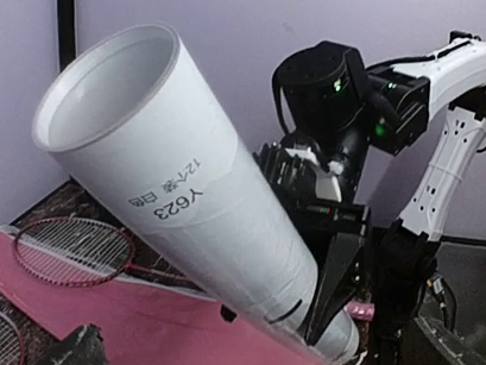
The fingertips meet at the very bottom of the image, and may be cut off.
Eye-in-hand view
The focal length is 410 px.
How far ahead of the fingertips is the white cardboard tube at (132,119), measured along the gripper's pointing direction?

4.7cm.

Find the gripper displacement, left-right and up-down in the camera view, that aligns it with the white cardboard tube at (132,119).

Left: 3.7cm, up: 4.2cm.

